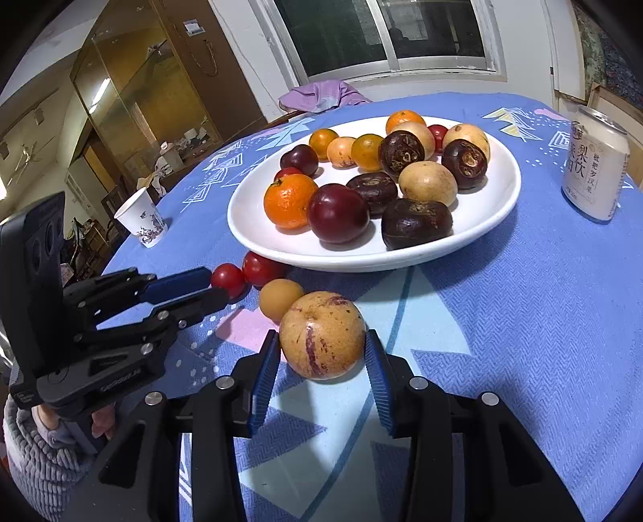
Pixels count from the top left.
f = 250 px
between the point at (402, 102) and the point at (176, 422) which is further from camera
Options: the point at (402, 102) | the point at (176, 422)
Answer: the point at (402, 102)
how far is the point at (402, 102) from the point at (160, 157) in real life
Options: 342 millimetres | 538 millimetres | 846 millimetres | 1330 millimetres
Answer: 1330 millimetres
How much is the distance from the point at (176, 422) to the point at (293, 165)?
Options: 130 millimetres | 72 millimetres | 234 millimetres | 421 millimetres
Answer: 234 millimetres
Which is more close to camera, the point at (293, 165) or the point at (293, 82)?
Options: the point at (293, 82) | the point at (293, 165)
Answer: the point at (293, 165)
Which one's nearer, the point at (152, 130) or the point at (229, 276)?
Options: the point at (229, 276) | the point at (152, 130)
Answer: the point at (229, 276)
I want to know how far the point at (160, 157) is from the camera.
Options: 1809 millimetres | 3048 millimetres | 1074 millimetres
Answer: 1074 millimetres
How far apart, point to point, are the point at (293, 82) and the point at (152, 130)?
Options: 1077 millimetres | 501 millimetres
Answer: 1077 millimetres
